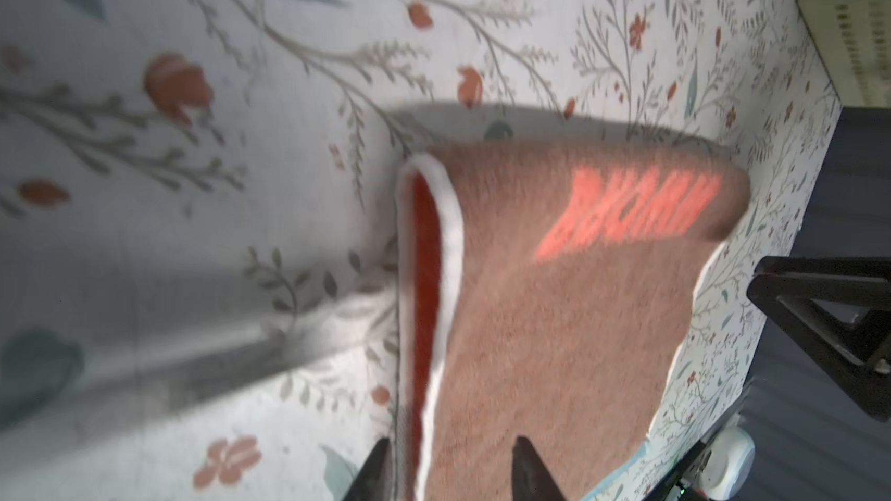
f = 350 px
<question>quick check: the green basket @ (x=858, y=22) left or right of the tool tip</question>
<answer>Right.</answer>
<question>Is the gripper going to be short of the green basket even after moving 10 centimetres in the direction it points? (yes/no)</question>
<answer>Yes.</answer>
<question>From fingertips to the coral towel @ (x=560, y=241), what's the distance?</question>
<answer>Approx. 9.2 centimetres.</answer>
